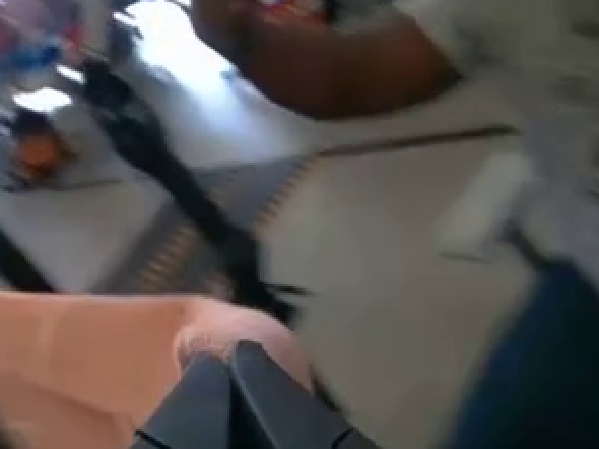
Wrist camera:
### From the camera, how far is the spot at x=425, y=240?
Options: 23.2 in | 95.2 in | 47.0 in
95.2 in

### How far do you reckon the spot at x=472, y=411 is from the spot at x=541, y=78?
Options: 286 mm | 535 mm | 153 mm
535 mm

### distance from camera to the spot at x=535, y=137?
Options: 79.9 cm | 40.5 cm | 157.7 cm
79.9 cm

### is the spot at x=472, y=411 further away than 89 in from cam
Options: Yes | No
No

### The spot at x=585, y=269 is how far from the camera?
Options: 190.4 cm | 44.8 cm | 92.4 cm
92.4 cm

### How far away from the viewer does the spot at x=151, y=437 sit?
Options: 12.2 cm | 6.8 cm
6.8 cm

